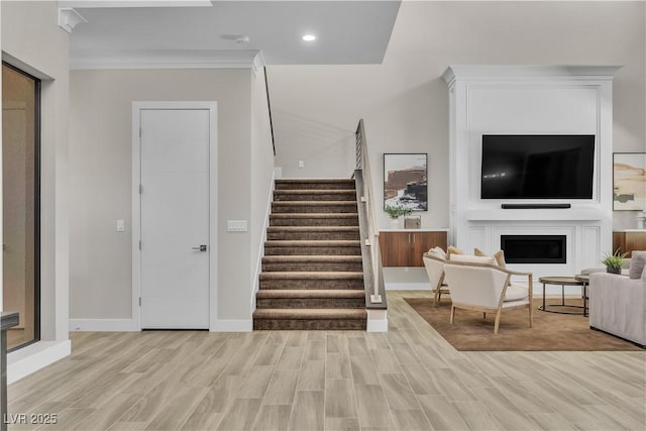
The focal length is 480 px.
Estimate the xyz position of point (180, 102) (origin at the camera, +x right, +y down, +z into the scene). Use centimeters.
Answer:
(-161, -128, 548)

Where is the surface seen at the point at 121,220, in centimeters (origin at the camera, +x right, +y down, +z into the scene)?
(-228, 6, 548)

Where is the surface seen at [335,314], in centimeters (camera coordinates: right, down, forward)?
(14, 111, 546)

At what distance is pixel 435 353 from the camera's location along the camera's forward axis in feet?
14.6

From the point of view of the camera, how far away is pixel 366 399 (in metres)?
3.27

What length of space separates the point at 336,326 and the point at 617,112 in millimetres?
6877

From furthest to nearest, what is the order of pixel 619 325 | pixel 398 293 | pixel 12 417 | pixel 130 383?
pixel 398 293
pixel 619 325
pixel 130 383
pixel 12 417

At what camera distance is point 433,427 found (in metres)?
2.81

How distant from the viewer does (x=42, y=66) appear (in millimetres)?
4016

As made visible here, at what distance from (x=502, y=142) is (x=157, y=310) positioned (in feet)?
20.0

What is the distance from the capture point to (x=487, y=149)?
8273mm

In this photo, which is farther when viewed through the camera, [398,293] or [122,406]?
[398,293]

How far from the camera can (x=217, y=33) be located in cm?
483

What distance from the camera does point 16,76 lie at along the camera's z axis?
12.7ft

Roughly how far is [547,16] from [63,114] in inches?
332

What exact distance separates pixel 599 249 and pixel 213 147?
6663 millimetres

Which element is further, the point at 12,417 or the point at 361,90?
the point at 361,90

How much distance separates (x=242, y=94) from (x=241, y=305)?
2.38m

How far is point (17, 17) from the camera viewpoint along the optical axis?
3.67 metres

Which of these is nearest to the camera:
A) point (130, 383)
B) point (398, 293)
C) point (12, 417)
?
point (12, 417)

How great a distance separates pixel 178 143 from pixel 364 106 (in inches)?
175

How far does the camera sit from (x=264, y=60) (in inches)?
225
